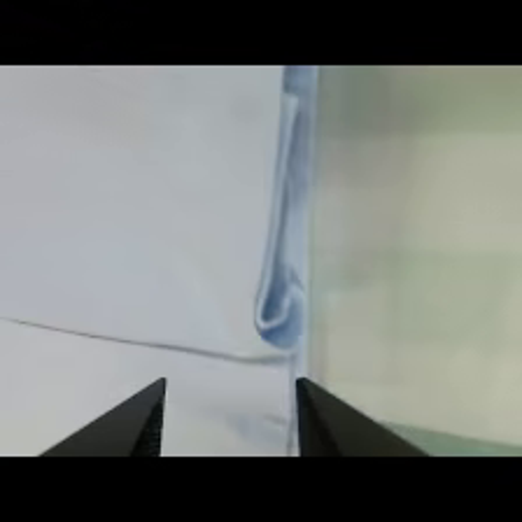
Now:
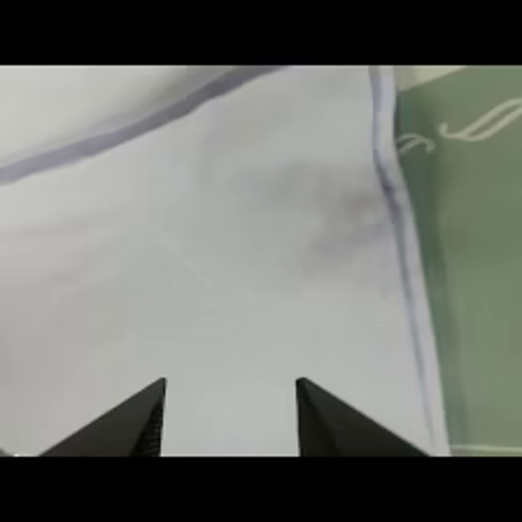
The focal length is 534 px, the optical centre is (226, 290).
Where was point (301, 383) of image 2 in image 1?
on the gripper
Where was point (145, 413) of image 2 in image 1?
on the gripper
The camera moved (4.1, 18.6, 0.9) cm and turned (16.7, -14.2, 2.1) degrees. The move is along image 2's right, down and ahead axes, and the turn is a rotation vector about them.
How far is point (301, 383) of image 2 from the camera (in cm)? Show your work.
In image 1: it moves with the camera, so can't triangulate
Depth by eye ≈ 19.0 cm
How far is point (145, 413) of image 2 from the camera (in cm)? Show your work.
In image 1: it moves with the camera, so can't triangulate
Depth by eye ≈ 15.9 cm
